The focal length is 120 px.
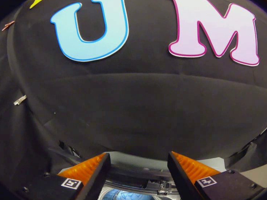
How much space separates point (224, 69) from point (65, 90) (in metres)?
0.639

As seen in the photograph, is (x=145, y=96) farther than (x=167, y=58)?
Yes

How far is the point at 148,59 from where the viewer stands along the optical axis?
1.110 ft

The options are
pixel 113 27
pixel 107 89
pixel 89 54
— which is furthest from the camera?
pixel 107 89

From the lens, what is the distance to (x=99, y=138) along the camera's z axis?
2.111ft

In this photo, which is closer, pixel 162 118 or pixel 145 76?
pixel 145 76

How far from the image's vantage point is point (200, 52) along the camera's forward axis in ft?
0.931

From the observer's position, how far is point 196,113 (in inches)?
16.03

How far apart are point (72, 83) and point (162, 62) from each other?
1.194ft

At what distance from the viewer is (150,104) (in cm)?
43.1

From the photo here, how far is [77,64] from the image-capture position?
0.393m

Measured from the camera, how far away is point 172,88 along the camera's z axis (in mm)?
373

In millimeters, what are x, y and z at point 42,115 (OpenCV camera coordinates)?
(-660, 119, 670)

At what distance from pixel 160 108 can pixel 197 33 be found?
328 mm

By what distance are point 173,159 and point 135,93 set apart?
324mm

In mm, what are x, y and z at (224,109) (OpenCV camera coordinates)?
(356, 38, 364)

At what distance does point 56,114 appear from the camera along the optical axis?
62.7 centimetres
